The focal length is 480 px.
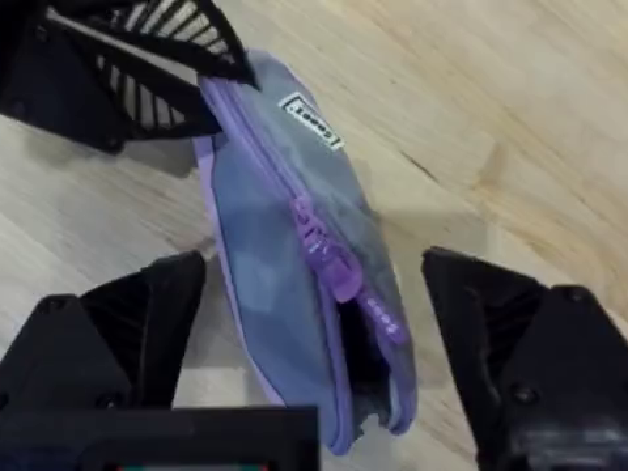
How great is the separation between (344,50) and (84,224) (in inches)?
7.83

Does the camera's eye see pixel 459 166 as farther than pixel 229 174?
Yes

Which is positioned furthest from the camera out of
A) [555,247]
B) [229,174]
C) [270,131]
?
[555,247]

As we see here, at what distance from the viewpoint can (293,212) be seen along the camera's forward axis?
20.9 cm

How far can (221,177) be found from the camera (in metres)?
0.245

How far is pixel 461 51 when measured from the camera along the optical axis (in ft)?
1.032

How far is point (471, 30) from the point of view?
1.034 feet

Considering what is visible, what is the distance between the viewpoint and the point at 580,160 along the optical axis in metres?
0.319

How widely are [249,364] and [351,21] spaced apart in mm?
231

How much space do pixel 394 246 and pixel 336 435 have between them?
13.0 centimetres

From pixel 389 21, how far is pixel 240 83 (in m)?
0.141

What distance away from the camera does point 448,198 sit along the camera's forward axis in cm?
31.3

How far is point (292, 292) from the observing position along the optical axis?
0.740 feet

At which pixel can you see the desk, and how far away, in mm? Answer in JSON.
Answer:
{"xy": [514, 144], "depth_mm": 316}

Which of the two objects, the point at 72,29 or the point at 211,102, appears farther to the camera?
the point at 211,102

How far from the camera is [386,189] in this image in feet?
1.019

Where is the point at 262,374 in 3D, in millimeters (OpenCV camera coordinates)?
(-29, 79, 272)

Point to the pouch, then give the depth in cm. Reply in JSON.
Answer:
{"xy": [278, 249], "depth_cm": 22.6}

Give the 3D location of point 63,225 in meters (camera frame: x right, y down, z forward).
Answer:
(-0.156, -0.006, 0.297)
